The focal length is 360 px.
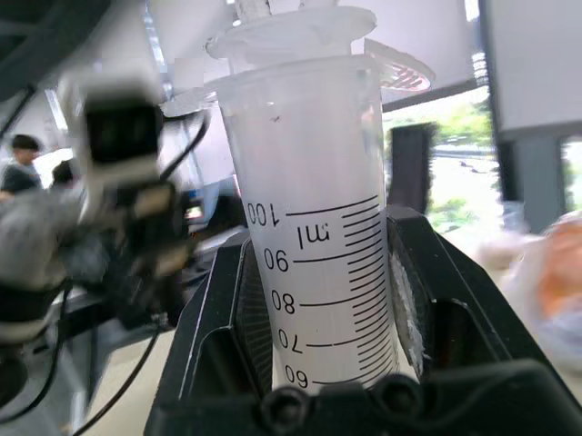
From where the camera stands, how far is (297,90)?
0.07 m

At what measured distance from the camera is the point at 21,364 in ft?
0.96

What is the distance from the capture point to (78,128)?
0.17 metres

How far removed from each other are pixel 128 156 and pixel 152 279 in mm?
68

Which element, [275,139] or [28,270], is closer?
[275,139]

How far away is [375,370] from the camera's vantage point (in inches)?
3.42

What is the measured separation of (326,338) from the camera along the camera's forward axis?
0.267 feet

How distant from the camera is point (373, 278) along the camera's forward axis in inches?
3.18

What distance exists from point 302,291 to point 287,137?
33mm

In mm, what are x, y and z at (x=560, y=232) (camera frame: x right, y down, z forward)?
(272, 14, 351)

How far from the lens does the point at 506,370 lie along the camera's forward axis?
5.6 centimetres

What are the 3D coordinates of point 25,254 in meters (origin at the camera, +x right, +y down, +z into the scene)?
(-0.178, 0.025, 0.241)

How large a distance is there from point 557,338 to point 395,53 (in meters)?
0.32

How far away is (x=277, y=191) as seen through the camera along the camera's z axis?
7.5cm

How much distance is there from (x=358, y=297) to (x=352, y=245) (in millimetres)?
12

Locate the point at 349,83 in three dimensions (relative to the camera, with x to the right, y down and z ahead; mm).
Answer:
(13, -27, 72)

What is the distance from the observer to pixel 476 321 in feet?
0.20

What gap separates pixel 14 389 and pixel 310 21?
0.36m

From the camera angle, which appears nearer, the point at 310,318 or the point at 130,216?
the point at 310,318

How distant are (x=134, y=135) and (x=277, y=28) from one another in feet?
0.48
